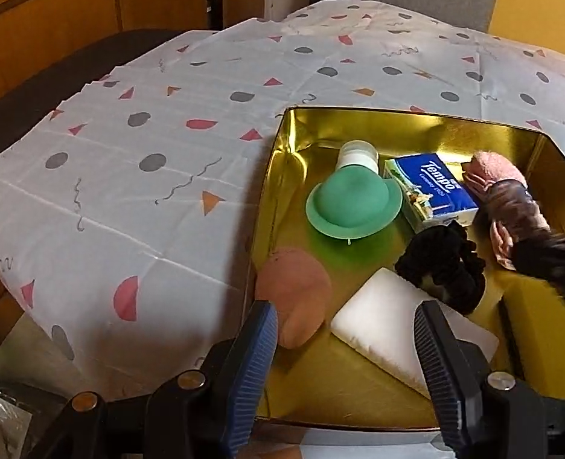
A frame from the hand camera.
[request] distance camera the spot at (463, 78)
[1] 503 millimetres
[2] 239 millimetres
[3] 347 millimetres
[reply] 1
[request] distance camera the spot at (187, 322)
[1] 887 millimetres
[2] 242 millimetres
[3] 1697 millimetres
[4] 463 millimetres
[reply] 2
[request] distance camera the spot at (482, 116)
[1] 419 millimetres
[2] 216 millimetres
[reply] 1
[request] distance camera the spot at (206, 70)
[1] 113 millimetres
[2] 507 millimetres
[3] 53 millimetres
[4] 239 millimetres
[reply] 2
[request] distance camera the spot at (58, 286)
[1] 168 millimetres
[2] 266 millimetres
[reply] 2
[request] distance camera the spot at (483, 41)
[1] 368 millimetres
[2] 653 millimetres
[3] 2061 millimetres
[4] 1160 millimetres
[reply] 2
